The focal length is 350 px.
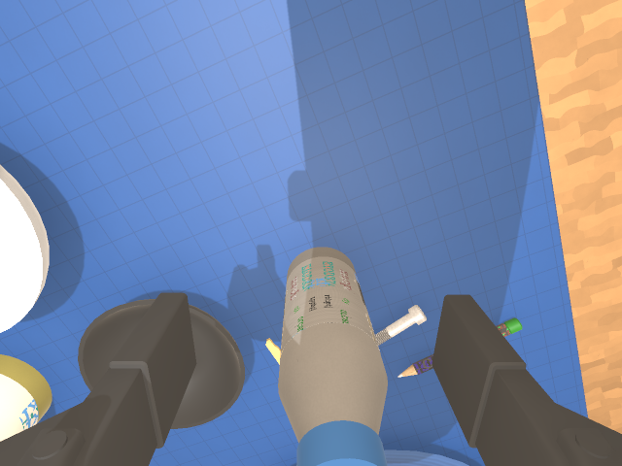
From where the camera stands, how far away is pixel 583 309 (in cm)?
112.5

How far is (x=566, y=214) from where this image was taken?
100.1 centimetres

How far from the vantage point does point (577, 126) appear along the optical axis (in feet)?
2.991

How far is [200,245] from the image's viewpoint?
22.5cm

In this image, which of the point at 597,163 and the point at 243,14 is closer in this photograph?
the point at 243,14

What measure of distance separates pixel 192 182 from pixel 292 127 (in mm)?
68

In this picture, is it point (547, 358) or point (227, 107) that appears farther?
point (547, 358)

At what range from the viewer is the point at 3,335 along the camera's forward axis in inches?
9.71

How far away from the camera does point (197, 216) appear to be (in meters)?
0.218

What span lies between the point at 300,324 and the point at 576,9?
106.6 centimetres

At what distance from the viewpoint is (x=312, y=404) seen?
12.5 centimetres

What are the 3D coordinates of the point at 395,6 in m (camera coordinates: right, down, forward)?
(0.043, -0.116, 0.179)

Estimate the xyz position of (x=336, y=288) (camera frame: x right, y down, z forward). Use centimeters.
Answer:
(1.3, 2.9, 17.9)

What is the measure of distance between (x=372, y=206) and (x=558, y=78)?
943 millimetres

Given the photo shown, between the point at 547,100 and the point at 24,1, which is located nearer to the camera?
the point at 24,1

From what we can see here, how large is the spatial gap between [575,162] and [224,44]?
1084mm

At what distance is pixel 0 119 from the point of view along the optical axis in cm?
19.4
